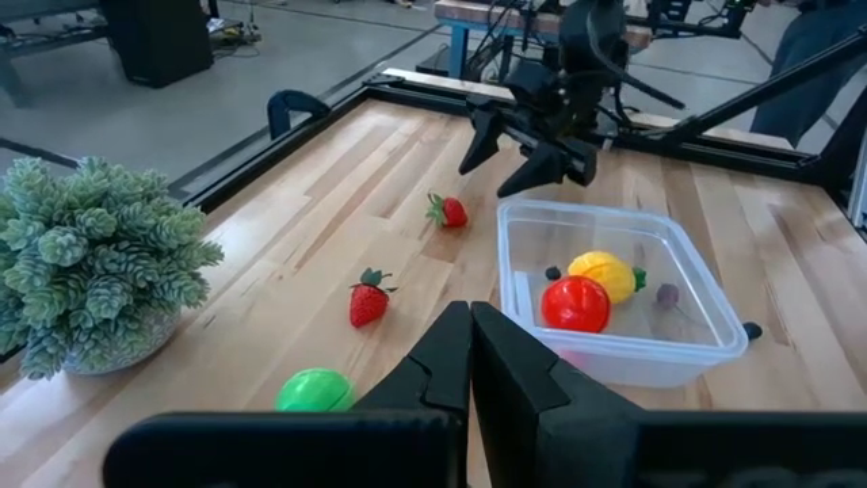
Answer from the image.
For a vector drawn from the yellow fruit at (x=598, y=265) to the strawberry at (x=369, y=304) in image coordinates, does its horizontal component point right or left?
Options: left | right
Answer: left
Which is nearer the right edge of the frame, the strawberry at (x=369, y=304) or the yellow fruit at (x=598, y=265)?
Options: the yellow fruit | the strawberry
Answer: the yellow fruit
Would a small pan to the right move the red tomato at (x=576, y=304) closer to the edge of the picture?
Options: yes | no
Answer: no
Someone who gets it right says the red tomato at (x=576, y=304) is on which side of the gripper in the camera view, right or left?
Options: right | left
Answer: right
